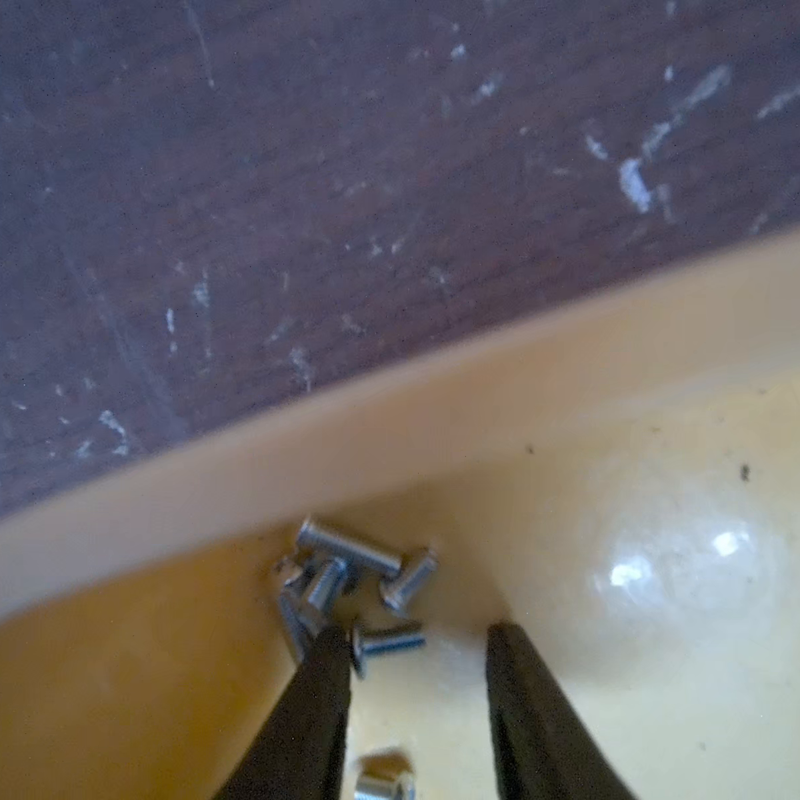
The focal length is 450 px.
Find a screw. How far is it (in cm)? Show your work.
Position in the image: (401, 590)
Edges: (385, 606), (428, 548)
Size in pixels = √((428 - 385)² + (606 - 548)²) = 72 px
Physical size ≈ 1.5 cm
Distance = focal length · physical size / size in pixels = 450 · 1.5 / 72 = 9.4 cm
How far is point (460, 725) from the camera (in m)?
0.100
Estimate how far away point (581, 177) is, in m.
0.080
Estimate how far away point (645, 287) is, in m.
0.083
